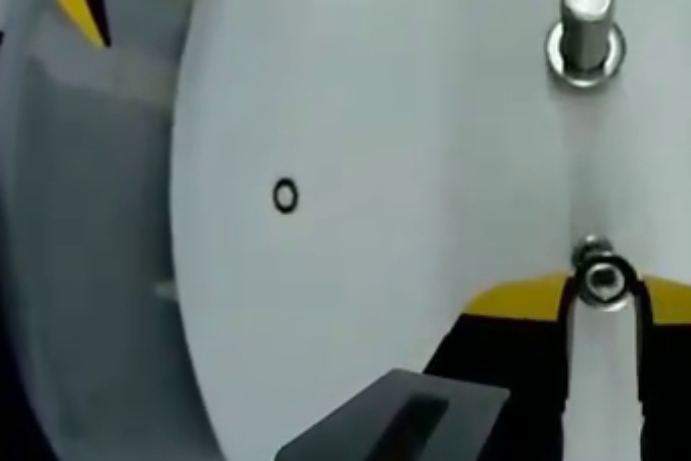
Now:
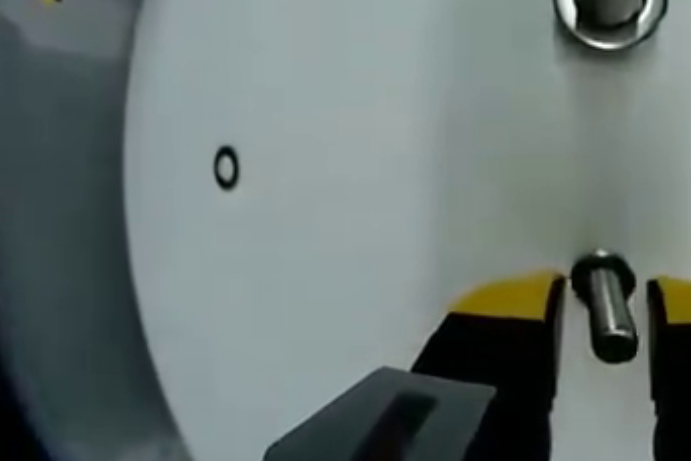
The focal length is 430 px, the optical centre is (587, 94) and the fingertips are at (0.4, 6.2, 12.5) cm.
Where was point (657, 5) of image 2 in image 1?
[618, 50]
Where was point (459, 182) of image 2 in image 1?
[475, 201]
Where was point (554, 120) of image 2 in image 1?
[548, 146]
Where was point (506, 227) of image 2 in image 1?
[509, 236]
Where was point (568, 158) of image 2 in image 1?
[561, 176]
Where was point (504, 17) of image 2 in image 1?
[507, 66]
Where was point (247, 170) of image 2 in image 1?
[304, 197]
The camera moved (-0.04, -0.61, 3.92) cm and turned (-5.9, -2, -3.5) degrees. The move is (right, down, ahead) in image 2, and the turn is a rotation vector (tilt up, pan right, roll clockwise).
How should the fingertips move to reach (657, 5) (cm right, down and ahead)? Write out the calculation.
In image 1: (618, 50)
Lens distortion: too large to triangulate
Depth ≈ 13.1 cm
Right of the camera = (x − centre x) × depth / focal length = (657 − 587) × 13.1 / 430 = 2.1 cm
Down from the camera = (y − centre y) × depth / focal length = (5 − 94) × 13.1 / 430 = -2.7 cm
From the fingertips = (right, down, depth) − fingertips = (2.1, -2.7, 13.1) − (0.4, 6.2, 12.5) = (1.7, -8.9, 0.6) cm
Between the fingers? no
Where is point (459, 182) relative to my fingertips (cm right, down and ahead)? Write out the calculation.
In image 1: (475, 201)
Lens distortion: small
With the camera's turn undone = (475, 201) rotated by (5.9, 2, 3.5) degrees = (488, 148)
Disparity in y = 148 − 182 = -34 px
Pixels from centre = 148 − 94 = 54 px
Depth = (focal length × move down − pixels from centre × move ahead) / disparity = (430 × (-0.61) − 54 × 3.92) / (-34) = (-262.3 − 211.68) / (-34) = -473.98 / (-34) = 13.9 cm
Right of the camera ≈ -4.3 cm
Down from the camera ≈ 3.0 cm
From the fingertips = (right, down, depth) − fingertips = (-4.3, 3.0, 13.9) − (0.4, 6.2, 12.5) = (-4.7, -3.2, 1.4) cm
Between the fingers? no
